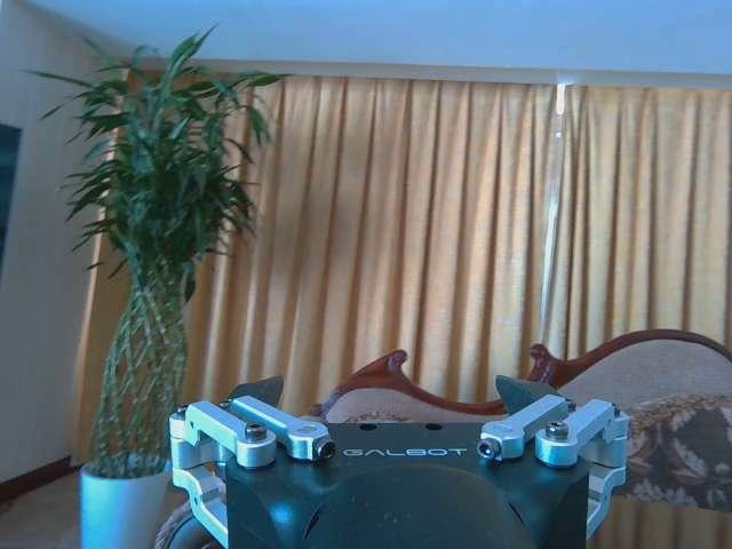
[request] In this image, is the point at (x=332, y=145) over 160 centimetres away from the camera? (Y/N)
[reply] Y
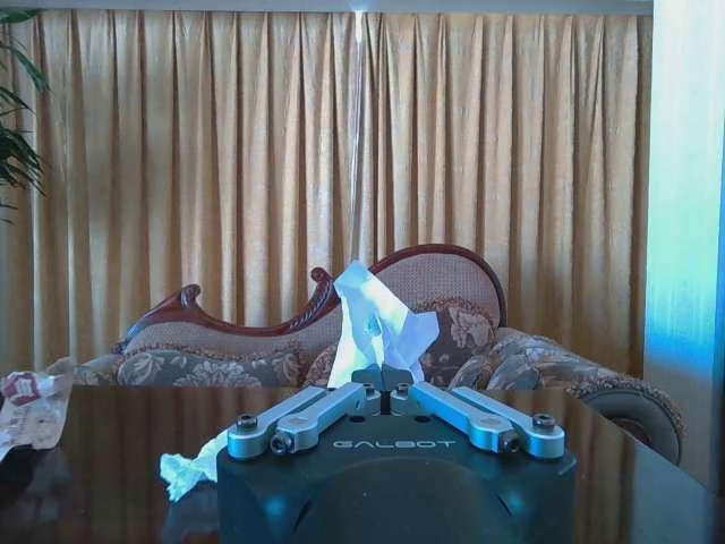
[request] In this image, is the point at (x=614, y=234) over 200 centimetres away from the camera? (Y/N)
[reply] Y
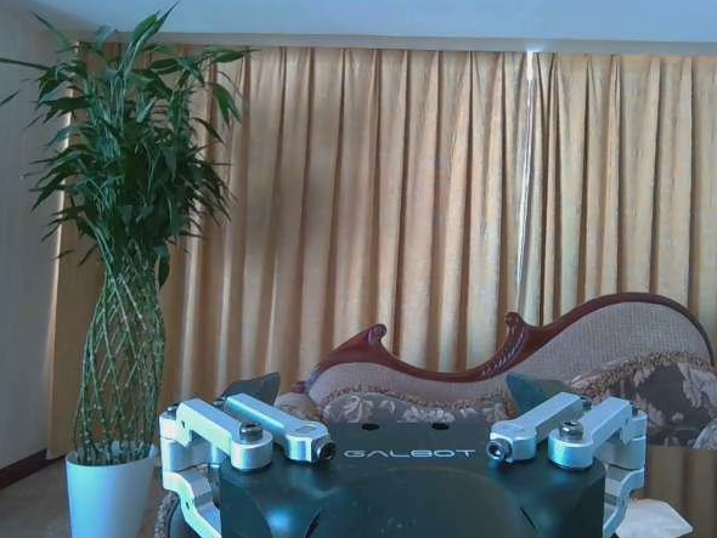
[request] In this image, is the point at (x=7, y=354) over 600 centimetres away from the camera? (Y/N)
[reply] N
